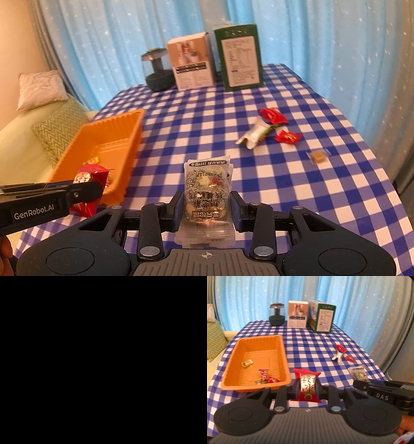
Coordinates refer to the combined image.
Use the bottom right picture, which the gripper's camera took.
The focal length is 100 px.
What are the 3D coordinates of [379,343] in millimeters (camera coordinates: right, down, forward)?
(951, -195, 1022)

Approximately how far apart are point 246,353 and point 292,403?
0.318 metres

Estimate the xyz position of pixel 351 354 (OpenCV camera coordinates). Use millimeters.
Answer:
(239, -20, 498)

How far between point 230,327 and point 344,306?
1474mm

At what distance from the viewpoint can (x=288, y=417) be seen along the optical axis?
0.051 metres

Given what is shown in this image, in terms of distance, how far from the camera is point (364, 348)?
1.075 meters

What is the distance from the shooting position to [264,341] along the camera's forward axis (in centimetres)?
40.8

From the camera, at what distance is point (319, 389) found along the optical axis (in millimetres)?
102

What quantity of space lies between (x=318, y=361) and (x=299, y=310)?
0.383 m

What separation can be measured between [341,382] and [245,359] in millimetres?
411

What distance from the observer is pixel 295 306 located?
0.567 m

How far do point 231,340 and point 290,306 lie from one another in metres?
0.445

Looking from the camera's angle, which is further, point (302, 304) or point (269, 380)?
point (302, 304)

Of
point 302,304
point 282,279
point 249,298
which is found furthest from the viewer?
point 249,298

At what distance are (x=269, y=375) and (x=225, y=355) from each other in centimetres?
27.8

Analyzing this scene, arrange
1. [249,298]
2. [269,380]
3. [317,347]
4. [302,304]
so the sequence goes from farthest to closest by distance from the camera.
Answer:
[249,298], [302,304], [317,347], [269,380]

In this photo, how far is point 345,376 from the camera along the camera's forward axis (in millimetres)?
366

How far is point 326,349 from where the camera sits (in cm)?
50.2

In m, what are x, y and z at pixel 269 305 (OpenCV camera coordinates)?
(-0.391, -0.534, 0.822)

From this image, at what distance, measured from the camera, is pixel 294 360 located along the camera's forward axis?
1.328 feet

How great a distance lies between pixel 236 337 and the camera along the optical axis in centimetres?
48.7

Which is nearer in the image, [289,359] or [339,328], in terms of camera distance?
[289,359]

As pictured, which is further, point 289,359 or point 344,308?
point 344,308
